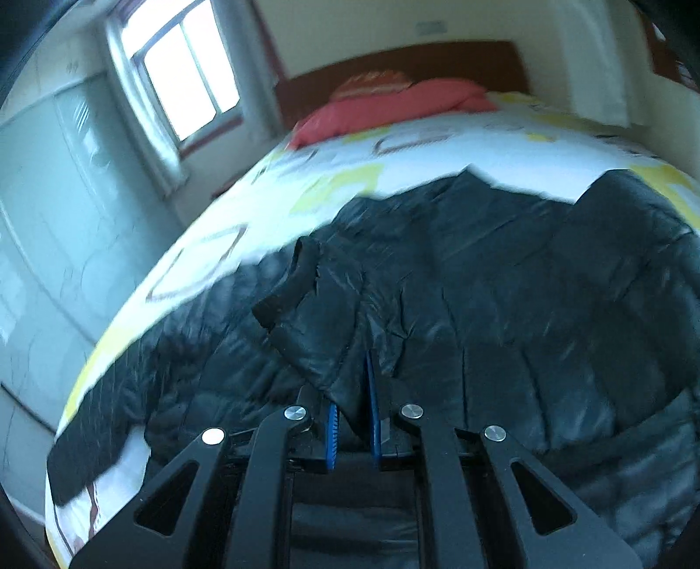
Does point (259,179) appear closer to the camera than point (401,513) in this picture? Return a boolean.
false
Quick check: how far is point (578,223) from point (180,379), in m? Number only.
0.474
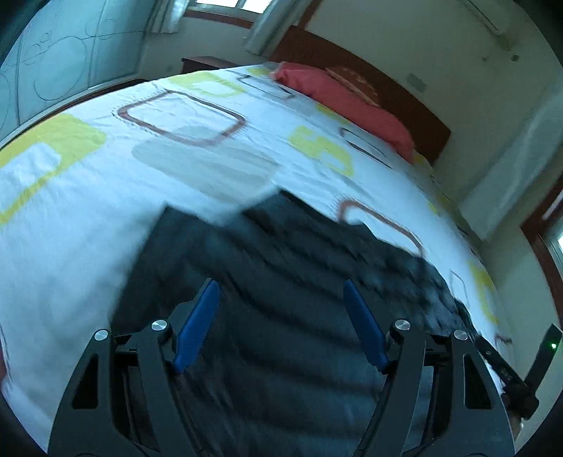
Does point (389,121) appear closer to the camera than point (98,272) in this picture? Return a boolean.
false
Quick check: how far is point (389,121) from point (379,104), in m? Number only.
0.145
